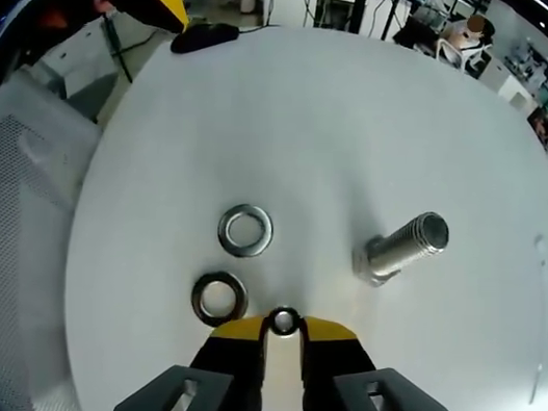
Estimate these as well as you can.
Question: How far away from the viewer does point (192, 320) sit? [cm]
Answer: 11.6 cm

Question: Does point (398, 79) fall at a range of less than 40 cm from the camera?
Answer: yes

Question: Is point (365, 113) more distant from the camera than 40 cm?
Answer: no

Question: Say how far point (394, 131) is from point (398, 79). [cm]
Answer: 13.5 cm

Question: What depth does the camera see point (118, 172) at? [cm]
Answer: 16.5 cm

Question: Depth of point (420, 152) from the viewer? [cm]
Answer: 18.0 cm

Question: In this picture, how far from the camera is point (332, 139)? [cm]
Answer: 17.9 cm

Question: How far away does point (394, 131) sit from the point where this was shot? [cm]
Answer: 19.0 cm

